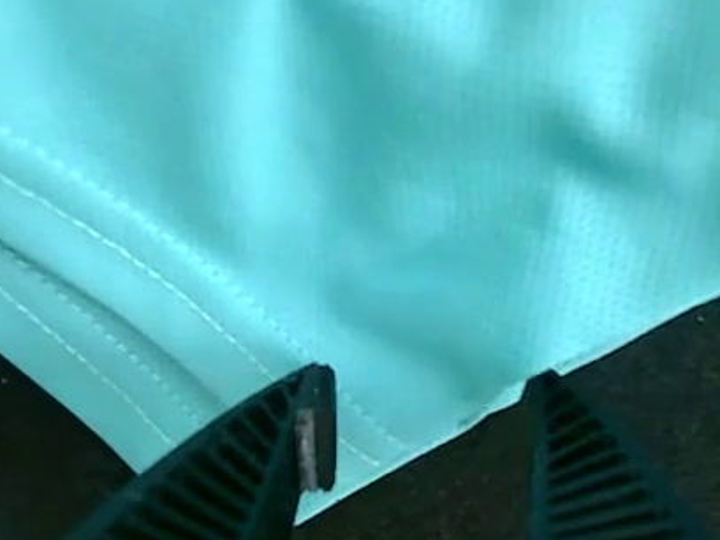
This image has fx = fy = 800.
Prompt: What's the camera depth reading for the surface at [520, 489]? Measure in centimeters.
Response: 15.4 cm

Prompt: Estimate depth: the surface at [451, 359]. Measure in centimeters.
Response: 13.1 cm

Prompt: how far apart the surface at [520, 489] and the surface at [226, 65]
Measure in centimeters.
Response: 9.6 cm

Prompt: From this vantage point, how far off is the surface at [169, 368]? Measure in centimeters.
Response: 13.7 cm

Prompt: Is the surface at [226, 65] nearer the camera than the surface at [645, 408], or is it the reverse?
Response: the surface at [226, 65]

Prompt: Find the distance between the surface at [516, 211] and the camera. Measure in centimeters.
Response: 12.0 cm

